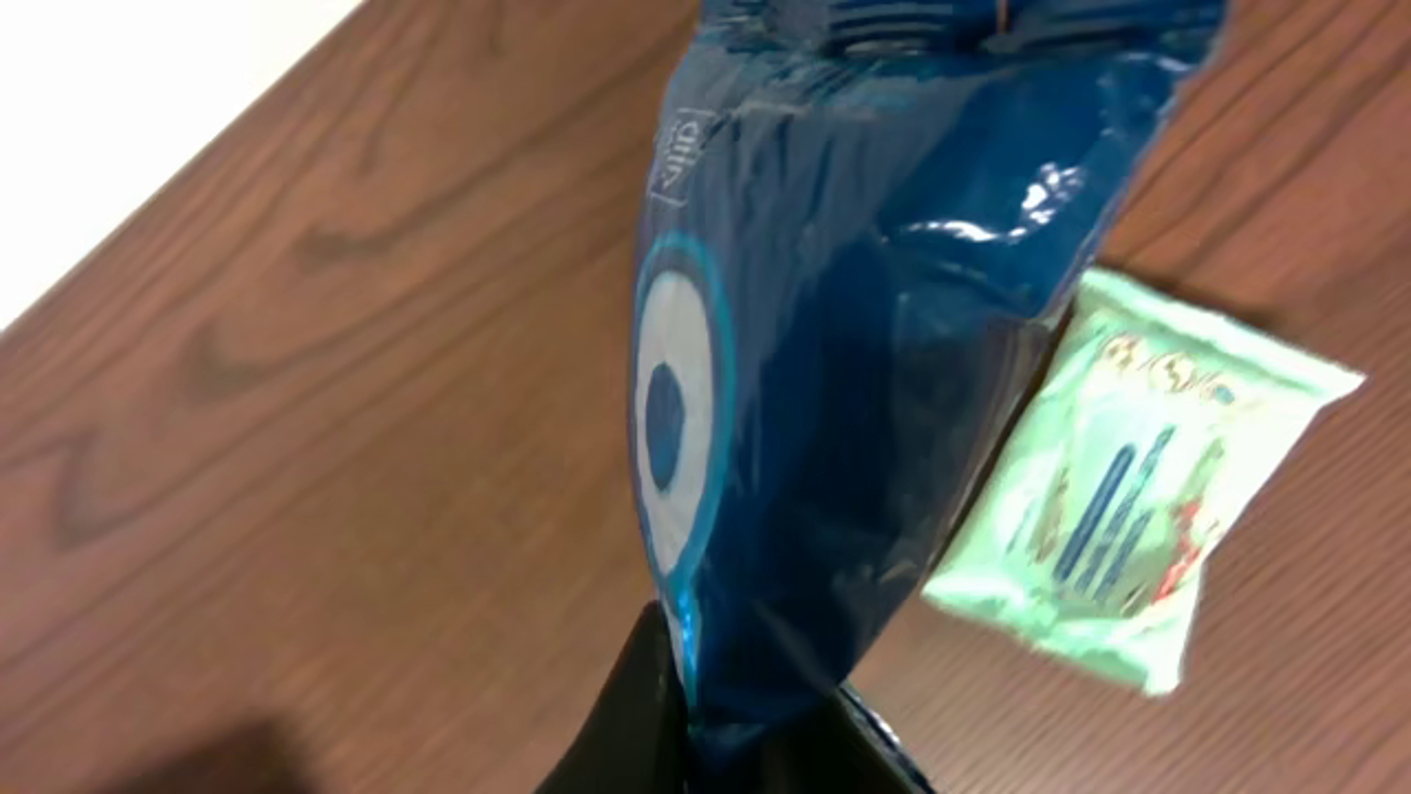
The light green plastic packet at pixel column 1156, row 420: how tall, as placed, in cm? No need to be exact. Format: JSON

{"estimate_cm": 3}

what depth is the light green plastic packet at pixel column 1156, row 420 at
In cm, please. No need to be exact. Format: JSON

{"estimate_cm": 23}

